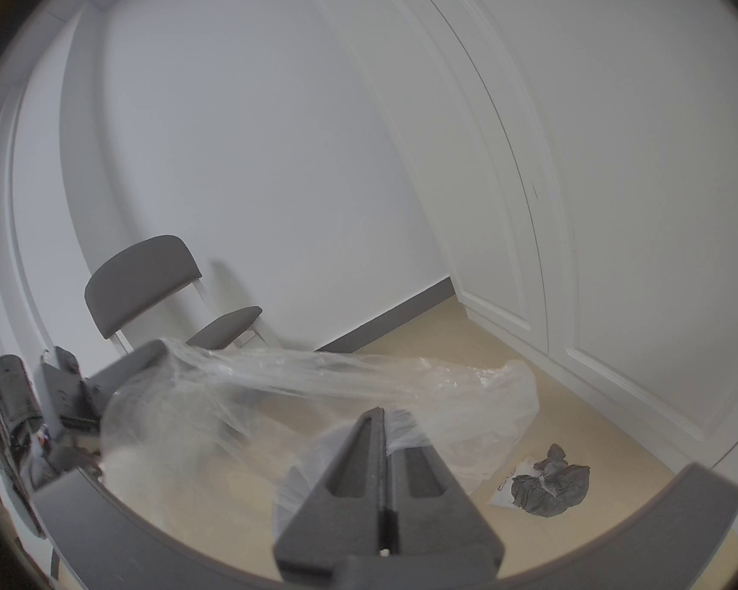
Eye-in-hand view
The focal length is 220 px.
Which is the far one, the spot at (438,182) or the spot at (342,199)?
=> The spot at (342,199)
How long would a straight line from the spot at (581,365) to the spot at (334,309) be?
=> Roughly 81.0 cm
What depth does the camera see the spot at (354,114) at?
=> Roughly 68.9 cm
